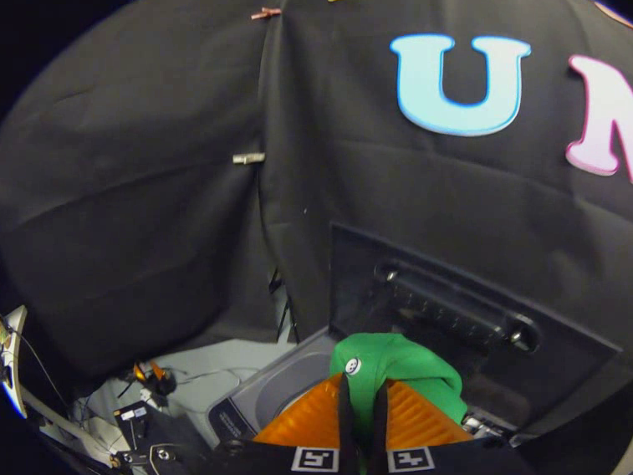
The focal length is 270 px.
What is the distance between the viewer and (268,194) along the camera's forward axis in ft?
3.19

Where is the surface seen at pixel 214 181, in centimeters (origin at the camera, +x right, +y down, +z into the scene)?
(-35.4, -22.1, 88.1)

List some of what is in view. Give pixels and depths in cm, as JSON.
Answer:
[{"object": "green garment", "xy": [402, 369], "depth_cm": 12.5}, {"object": "washing machine", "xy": [281, 390], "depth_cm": 35.8}]

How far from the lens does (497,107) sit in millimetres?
413

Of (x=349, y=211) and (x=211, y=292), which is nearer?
(x=349, y=211)

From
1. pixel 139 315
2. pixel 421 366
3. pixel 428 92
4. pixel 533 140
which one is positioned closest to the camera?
pixel 421 366

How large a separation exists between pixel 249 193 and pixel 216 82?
489mm

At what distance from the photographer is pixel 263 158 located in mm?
926

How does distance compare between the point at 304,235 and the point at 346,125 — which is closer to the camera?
the point at 346,125

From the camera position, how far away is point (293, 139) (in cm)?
85.7

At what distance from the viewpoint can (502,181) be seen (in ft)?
1.52

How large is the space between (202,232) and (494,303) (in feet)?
3.06

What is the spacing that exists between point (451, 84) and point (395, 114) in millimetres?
167

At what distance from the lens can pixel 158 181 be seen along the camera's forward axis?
2.503 ft

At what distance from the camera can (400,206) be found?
2.205 feet

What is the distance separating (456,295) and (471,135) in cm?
44.9

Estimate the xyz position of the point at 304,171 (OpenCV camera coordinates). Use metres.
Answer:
(-0.044, -0.249, 0.873)

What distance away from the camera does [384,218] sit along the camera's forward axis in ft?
2.36
